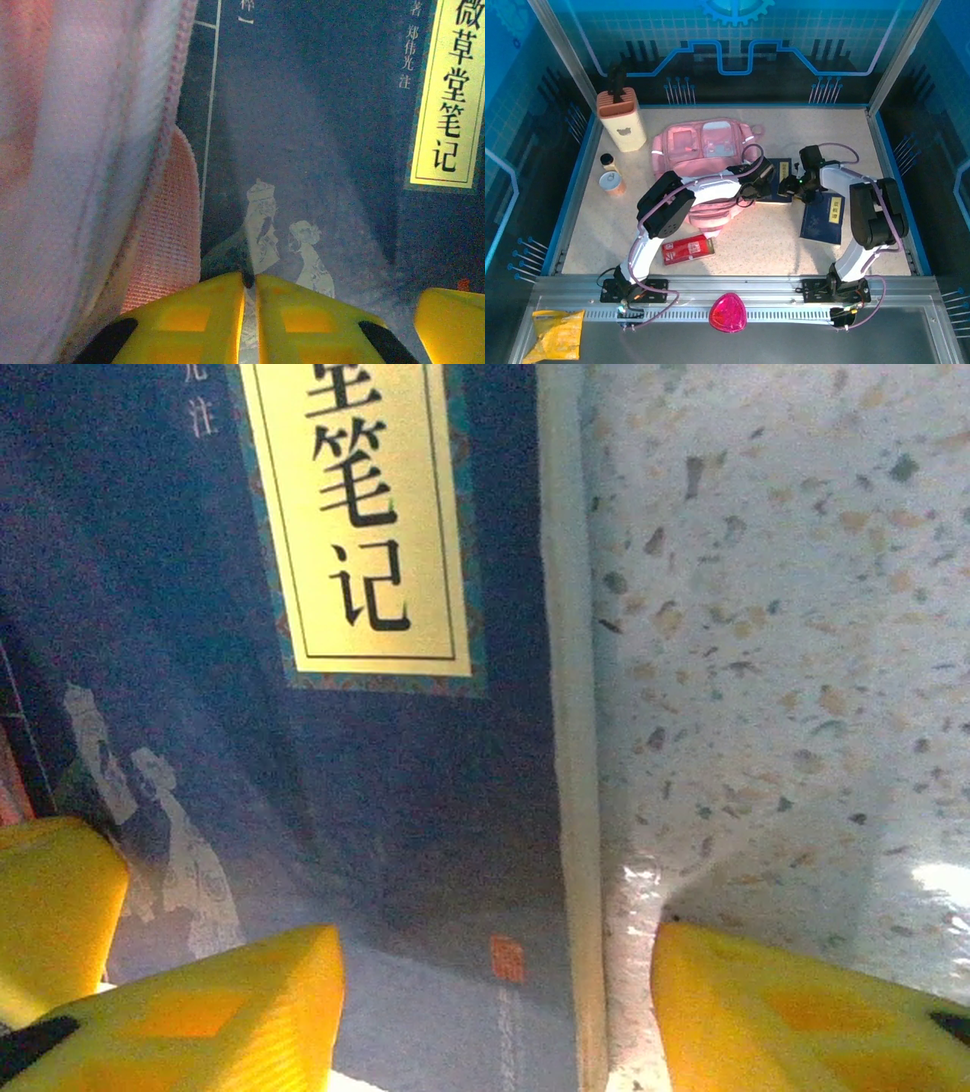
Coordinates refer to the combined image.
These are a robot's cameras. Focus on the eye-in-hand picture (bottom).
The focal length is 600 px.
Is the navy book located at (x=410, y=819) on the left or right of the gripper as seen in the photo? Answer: Left
